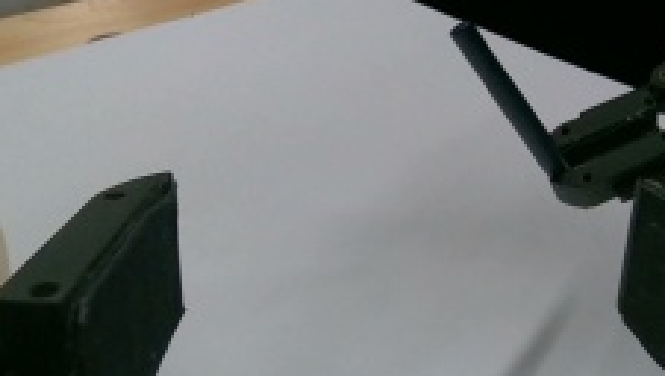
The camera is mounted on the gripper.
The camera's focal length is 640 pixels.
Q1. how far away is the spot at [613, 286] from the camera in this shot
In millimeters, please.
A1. 296

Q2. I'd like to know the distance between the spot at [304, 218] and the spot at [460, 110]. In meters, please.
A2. 0.163

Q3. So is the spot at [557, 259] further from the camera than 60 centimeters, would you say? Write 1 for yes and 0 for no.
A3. 0

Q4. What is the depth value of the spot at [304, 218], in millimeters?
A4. 299

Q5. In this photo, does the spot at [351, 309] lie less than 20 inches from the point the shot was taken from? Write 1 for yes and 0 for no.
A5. 1

